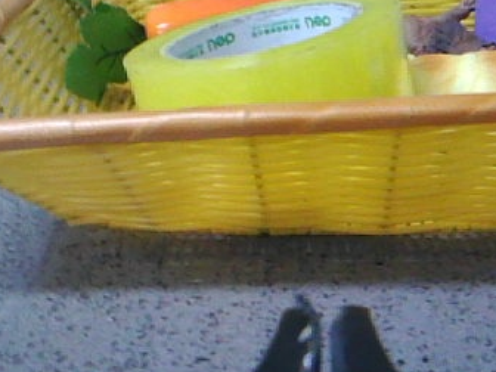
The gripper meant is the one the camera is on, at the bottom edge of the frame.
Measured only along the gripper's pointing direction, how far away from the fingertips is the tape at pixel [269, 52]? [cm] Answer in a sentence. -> Ignoring sideways offset, the tape at pixel [269, 52] is ahead of the fingertips along the tool axis by 14.7 cm.
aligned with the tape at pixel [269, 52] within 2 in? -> yes
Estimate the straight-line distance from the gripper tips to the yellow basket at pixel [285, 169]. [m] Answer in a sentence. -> The distance separating the yellow basket at pixel [285, 169] from the fingertips is 0.118 m.
